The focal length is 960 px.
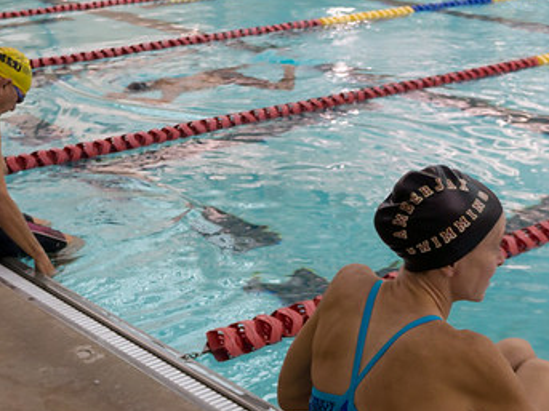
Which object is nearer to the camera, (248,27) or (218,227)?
(218,227)

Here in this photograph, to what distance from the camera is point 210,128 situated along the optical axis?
20.1 feet

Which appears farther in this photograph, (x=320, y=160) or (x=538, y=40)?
(x=538, y=40)

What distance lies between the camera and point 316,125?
634cm

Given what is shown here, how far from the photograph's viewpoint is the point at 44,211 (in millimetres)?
4812

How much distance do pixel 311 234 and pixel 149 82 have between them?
307cm

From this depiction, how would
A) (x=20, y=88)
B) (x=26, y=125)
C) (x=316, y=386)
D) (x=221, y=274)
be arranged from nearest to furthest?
(x=316, y=386) < (x=20, y=88) < (x=221, y=274) < (x=26, y=125)

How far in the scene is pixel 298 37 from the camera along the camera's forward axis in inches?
353

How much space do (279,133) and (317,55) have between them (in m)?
2.29

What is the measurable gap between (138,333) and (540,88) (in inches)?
201

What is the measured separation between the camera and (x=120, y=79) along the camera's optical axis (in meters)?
7.40

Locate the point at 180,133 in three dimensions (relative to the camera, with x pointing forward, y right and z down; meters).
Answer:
(5.99, -0.59, -0.45)

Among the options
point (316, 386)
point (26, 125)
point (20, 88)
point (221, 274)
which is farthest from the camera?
point (26, 125)

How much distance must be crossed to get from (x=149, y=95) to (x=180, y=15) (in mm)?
3183

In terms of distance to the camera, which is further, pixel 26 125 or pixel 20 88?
pixel 26 125

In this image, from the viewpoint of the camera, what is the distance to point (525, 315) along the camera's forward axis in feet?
13.0

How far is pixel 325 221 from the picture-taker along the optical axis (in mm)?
4814

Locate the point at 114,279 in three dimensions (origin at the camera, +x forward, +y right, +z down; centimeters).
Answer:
(409, -69, 32)

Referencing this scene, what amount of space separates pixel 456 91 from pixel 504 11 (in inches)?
134

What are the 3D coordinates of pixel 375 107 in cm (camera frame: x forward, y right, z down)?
(678, 68, -66)

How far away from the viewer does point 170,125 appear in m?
6.25

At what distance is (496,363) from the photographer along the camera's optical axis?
1687 millimetres

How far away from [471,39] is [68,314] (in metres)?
6.65
